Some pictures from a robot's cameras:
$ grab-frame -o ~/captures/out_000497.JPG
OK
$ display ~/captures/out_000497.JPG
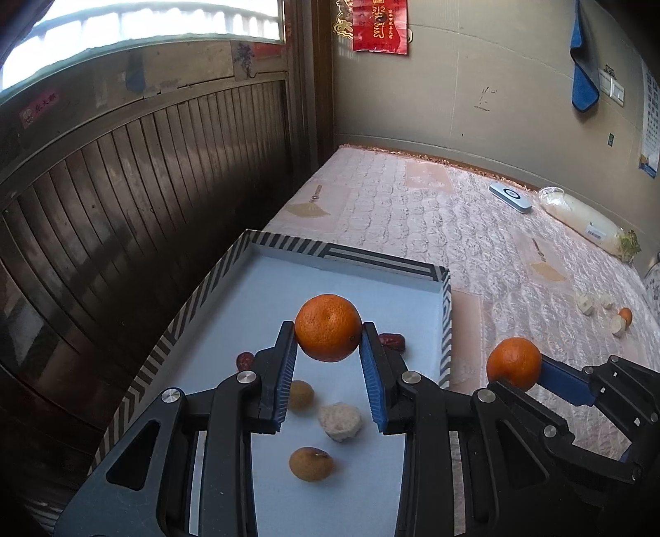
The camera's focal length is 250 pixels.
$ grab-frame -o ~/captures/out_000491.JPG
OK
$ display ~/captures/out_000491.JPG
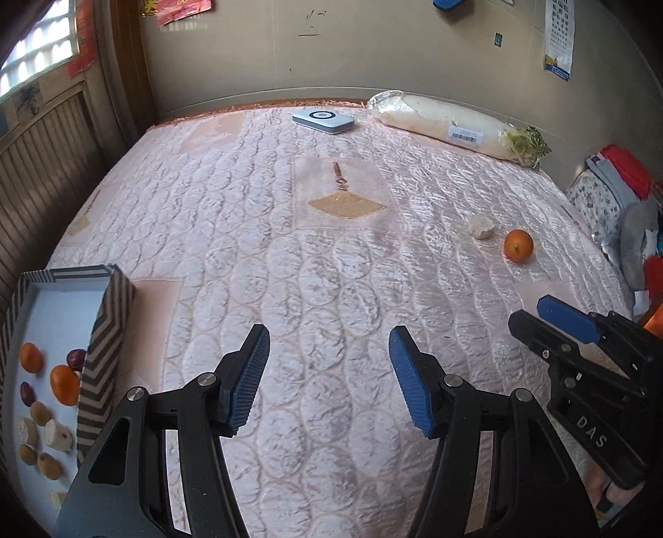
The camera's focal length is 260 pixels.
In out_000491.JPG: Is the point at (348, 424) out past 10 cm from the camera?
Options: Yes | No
Yes
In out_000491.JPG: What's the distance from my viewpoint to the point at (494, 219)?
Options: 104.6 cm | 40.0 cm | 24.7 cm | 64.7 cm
24.7 cm
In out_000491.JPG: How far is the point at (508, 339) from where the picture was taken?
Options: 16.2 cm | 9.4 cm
16.2 cm
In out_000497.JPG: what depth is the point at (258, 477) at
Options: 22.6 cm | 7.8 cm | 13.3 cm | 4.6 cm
13.3 cm
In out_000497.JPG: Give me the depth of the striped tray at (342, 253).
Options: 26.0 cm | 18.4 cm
26.0 cm
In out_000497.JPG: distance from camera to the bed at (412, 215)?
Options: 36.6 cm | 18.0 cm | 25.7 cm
36.6 cm
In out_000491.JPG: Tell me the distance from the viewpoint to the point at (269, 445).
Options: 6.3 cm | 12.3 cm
12.3 cm
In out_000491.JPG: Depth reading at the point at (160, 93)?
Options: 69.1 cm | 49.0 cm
49.0 cm
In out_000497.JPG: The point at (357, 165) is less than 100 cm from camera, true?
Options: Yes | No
Yes
